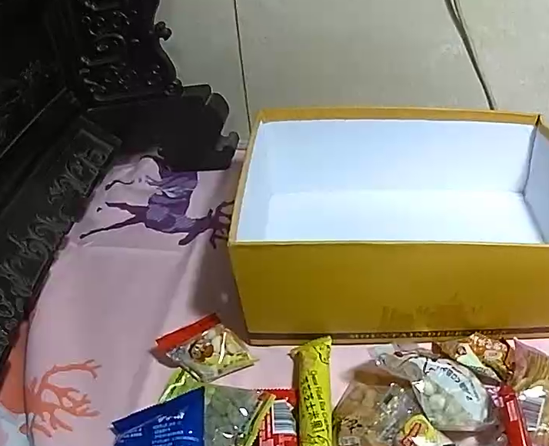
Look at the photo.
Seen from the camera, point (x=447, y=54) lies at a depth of 578 mm.
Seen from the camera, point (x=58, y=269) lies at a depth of 508 mm.
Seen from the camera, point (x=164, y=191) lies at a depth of 617 mm.
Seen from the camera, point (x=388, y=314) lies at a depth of 368 mm.
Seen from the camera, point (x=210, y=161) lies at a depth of 638 mm.
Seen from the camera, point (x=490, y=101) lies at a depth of 608 mm.
